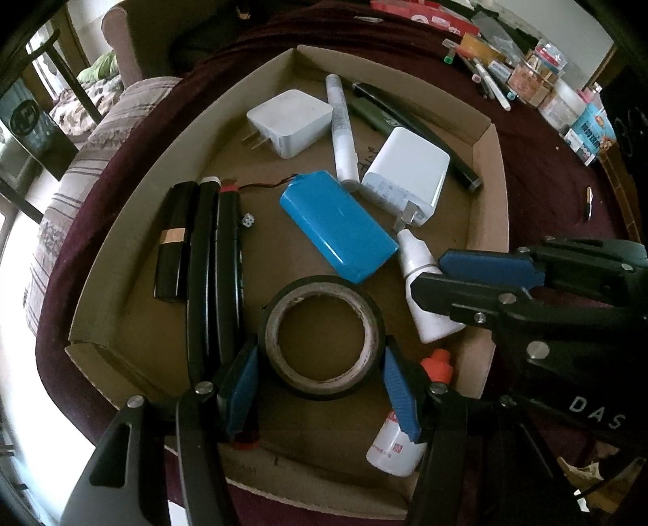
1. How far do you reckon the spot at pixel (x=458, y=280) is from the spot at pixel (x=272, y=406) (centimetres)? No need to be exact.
~11 cm
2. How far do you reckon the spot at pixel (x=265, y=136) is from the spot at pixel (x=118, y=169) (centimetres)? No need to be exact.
~13 cm
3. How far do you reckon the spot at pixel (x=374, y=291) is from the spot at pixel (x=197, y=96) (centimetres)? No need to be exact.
~24 cm
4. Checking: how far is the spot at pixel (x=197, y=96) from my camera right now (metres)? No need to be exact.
~0.17 m
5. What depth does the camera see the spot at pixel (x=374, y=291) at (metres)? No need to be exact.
~0.14 m
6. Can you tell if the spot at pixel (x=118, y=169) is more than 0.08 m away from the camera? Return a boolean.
true
